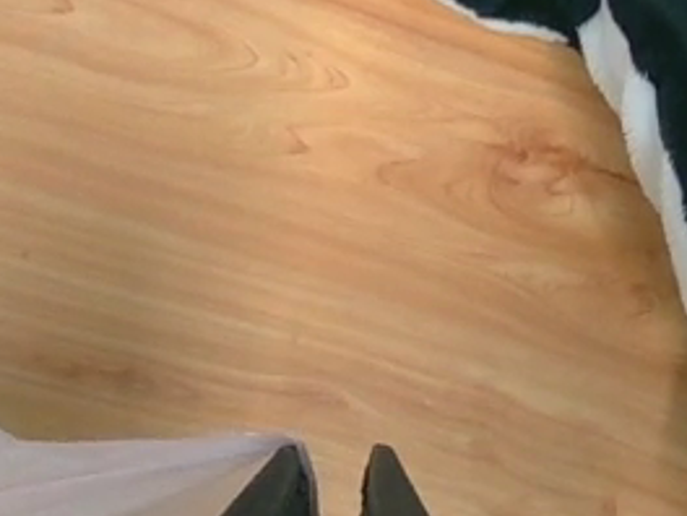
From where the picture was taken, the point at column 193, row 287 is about 376 mm away.
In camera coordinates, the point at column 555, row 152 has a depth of 398 mm.
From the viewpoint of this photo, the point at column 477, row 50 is 396 mm away.
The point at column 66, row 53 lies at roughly 374 mm from the camera.
